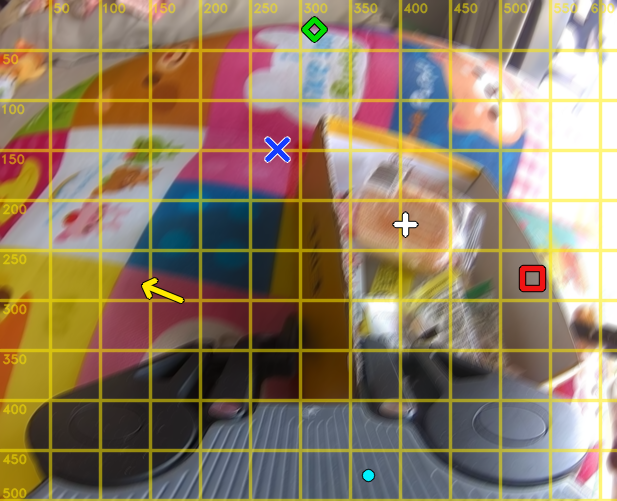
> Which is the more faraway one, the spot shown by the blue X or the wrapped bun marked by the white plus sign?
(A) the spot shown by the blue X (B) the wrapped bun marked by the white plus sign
A
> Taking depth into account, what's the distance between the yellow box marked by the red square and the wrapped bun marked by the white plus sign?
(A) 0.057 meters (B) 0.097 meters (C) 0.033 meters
B
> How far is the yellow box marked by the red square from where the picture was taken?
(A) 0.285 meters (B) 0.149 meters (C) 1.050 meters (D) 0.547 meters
B
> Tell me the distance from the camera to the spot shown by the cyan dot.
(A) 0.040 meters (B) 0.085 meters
A
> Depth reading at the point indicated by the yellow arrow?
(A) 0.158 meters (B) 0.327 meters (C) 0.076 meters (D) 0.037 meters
A
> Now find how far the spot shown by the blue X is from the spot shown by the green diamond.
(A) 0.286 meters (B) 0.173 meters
B
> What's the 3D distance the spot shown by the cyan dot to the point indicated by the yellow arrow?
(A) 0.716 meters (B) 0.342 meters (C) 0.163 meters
C
